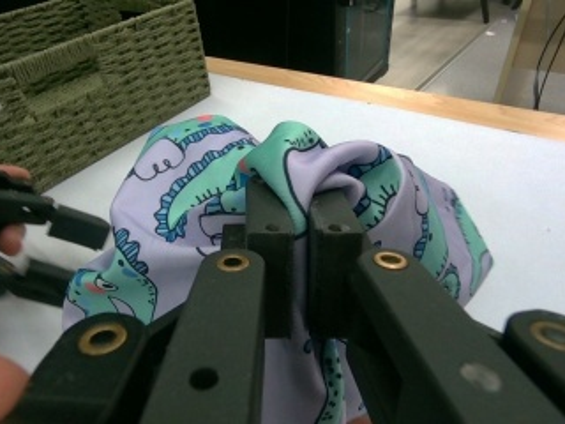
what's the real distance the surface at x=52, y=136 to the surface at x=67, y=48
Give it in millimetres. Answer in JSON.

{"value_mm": 85}

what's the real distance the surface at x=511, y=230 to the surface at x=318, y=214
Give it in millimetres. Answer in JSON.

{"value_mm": 256}

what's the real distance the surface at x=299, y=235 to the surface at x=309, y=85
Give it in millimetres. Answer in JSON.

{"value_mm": 522}

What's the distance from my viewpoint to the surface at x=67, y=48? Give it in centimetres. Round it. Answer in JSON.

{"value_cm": 35}

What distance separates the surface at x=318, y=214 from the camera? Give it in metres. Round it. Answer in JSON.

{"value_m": 0.09}

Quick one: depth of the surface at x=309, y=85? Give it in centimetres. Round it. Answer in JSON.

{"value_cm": 57}

